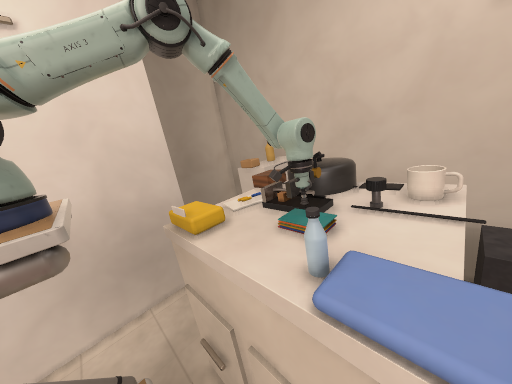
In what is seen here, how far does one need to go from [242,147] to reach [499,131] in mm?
1904

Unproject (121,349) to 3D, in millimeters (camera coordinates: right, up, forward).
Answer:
(-798, -934, 1145)

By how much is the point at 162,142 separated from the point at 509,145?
193.9 centimetres

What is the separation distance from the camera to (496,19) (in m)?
0.837

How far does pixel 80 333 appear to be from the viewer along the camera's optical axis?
1.155 meters

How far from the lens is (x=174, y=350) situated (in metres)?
1.082

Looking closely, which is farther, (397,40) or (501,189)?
(397,40)

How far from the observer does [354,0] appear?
3.781 ft

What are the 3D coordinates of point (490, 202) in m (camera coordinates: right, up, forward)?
(1.229, -0.055, 1.012)

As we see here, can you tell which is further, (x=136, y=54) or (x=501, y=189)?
(x=501, y=189)

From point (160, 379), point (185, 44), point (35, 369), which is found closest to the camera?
point (185, 44)

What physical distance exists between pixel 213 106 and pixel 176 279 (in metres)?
1.891

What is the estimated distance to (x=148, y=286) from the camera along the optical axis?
1.396 m

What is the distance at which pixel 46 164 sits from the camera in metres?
1.012

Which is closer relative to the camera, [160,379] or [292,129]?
[292,129]

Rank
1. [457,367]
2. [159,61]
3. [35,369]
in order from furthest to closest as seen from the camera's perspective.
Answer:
[159,61] > [35,369] > [457,367]

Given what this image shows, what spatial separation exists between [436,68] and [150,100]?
1690 mm

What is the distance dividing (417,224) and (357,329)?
14.09 inches

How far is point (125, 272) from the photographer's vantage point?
1.292 m

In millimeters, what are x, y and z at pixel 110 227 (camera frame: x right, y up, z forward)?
(-918, -224, 1218)

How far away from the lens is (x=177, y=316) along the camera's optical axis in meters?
1.305

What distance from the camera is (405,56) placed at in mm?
1071

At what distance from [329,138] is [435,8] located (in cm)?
80.1
